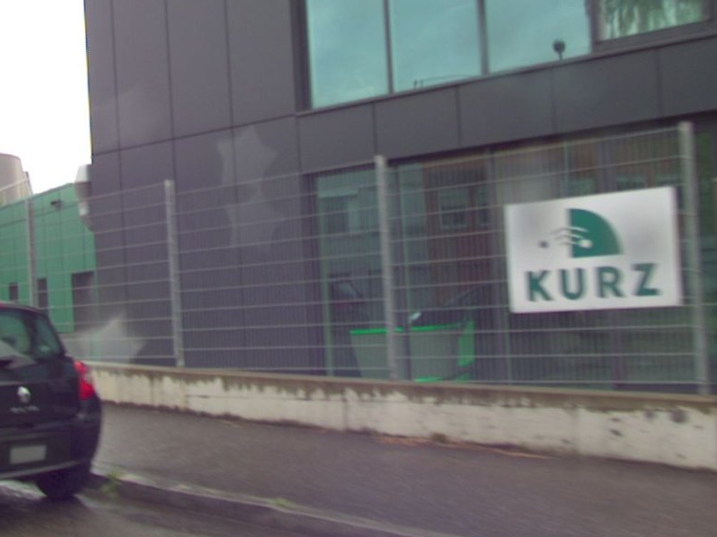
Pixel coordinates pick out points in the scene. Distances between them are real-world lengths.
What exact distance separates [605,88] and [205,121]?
5.79m

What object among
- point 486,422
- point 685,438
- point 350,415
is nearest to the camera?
point 685,438

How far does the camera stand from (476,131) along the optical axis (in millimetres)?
12053

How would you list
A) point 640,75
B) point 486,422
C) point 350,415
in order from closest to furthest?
point 486,422 < point 350,415 < point 640,75

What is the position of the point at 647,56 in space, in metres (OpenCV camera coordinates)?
(3.21, -2.36, 11.25)

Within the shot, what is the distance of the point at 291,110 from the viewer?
13306 mm

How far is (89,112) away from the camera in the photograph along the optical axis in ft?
48.9

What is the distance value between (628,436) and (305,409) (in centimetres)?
279

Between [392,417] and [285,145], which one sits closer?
[392,417]

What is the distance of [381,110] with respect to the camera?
41.4ft

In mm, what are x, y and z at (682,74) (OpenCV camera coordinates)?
(3534, -2110, 11039)

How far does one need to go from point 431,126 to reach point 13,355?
7.84 metres

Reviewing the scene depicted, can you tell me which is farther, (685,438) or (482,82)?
(482,82)

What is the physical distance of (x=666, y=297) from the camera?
7188 mm

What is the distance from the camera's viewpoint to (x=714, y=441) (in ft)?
22.8

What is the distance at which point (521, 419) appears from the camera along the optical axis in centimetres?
756

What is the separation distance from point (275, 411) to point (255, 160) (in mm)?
5725

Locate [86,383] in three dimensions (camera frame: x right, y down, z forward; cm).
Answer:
(-186, 77, 602)

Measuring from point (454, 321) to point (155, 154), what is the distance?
7897 millimetres

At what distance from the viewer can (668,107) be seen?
36.5 ft

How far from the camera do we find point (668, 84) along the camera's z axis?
11120 mm

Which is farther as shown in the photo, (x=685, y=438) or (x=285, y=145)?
(x=285, y=145)

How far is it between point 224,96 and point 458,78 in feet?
12.0
